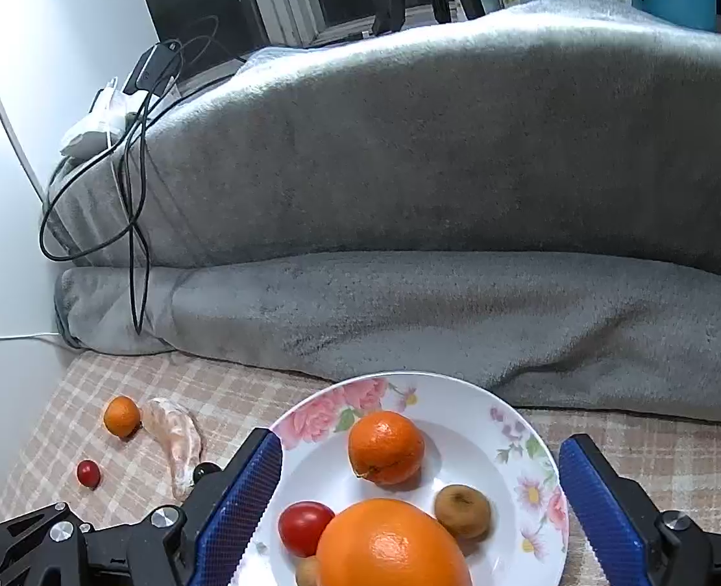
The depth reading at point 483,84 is 16.4 cm.
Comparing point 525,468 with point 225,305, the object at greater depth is point 225,305.
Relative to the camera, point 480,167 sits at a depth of 19.5 cm.
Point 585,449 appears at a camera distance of 8.8 cm.
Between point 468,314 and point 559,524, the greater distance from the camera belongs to point 468,314.
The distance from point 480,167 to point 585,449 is 15.2 cm.
